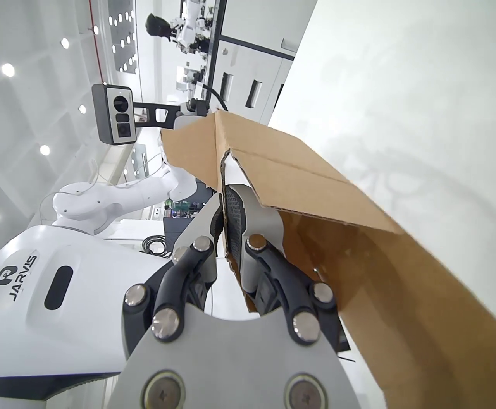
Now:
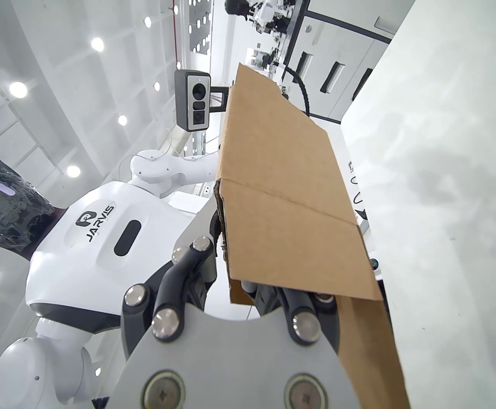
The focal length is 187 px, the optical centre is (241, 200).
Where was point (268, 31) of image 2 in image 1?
[193, 52]
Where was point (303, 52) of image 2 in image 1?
[224, 73]
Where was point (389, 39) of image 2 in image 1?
[294, 57]
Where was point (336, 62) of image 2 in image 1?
[254, 81]
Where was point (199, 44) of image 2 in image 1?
[125, 63]
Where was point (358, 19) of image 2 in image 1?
[267, 42]
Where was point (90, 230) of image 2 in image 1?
[13, 287]
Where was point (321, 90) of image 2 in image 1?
[247, 105]
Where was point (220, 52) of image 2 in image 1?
[149, 71]
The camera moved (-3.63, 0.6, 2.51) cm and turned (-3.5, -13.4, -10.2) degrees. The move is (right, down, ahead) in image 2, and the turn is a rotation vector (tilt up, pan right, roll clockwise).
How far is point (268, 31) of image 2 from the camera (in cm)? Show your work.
In image 1: (193, 52)
Lens distortion: too large to triangulate
Estimated depth ≈ 152.8 cm
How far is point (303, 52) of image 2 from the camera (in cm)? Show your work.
In image 1: (224, 73)
Lens distortion: too large to triangulate
Estimated depth ≈ 65.2 cm
